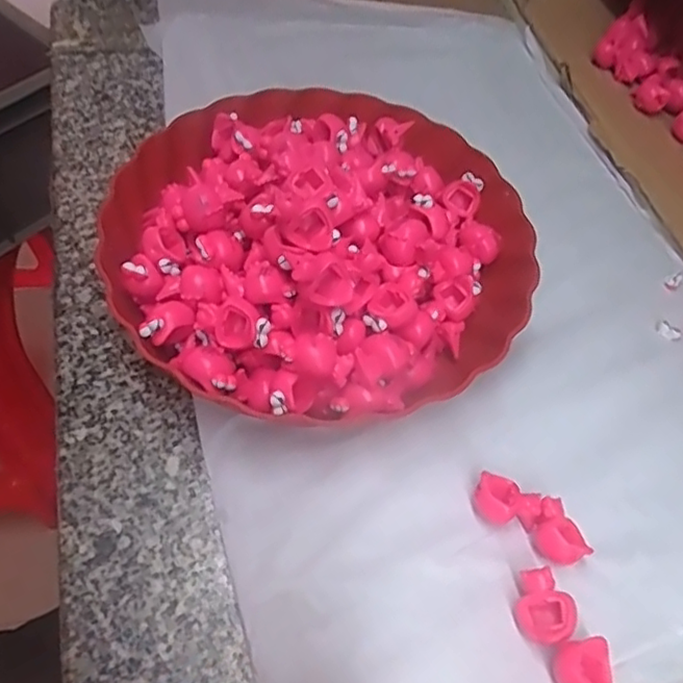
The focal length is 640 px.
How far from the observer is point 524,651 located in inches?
11.58

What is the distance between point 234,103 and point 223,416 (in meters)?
0.21

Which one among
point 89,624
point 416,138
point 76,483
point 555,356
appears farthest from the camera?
point 416,138

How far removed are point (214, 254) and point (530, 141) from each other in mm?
293

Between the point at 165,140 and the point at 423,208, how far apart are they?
0.553 feet

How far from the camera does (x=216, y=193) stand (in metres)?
0.35

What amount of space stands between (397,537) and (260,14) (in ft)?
1.50

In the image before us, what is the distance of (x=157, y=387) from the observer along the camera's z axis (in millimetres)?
363

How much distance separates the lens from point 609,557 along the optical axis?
1.053 feet

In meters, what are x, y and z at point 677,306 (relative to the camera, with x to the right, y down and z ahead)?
(0.222, -0.023, 0.426)

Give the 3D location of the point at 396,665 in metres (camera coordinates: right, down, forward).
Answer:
(0.024, 0.144, 0.285)

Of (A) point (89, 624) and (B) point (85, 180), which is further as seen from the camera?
(B) point (85, 180)

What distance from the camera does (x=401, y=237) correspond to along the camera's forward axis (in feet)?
1.11

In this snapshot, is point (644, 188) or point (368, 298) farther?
point (644, 188)

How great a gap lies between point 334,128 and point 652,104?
0.28 metres

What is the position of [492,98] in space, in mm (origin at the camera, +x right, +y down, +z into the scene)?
(123, -197, 521)

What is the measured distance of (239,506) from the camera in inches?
12.87

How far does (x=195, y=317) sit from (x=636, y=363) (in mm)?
264

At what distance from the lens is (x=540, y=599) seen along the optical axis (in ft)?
0.96

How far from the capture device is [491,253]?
1.285ft

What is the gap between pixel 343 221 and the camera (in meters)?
0.34

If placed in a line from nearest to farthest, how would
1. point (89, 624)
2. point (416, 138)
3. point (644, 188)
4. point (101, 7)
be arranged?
1. point (89, 624)
2. point (416, 138)
3. point (644, 188)
4. point (101, 7)

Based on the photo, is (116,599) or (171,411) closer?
(116,599)
